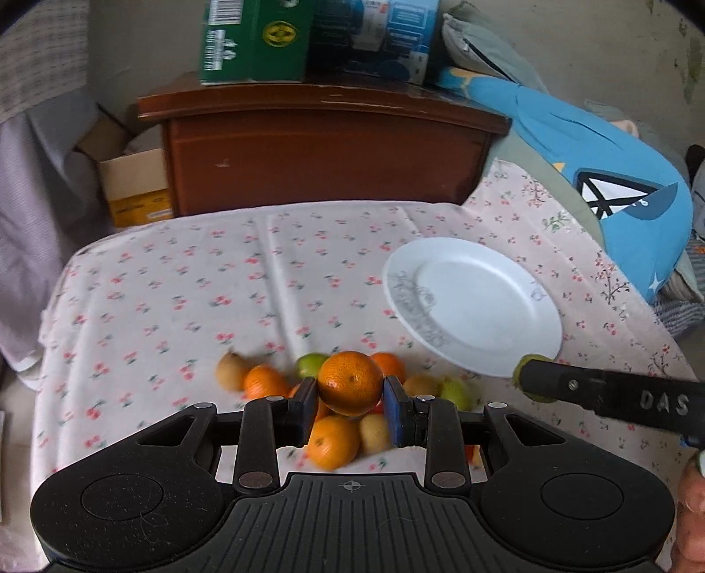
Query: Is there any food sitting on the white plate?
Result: No, it's empty.
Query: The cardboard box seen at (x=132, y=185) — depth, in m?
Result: The distance between the lens and the cardboard box seen at (x=132, y=185) is 0.417 metres.
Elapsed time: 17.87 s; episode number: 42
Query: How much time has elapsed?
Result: The elapsed time is 17.87 s.
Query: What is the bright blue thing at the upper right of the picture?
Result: It looks like a blue cushion with a cartoon face on it.
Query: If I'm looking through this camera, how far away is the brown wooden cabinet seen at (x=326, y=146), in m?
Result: The depth of the brown wooden cabinet seen at (x=326, y=146) is 0.374 metres.
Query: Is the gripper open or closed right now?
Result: The gripper is closed around a round orange fruit.
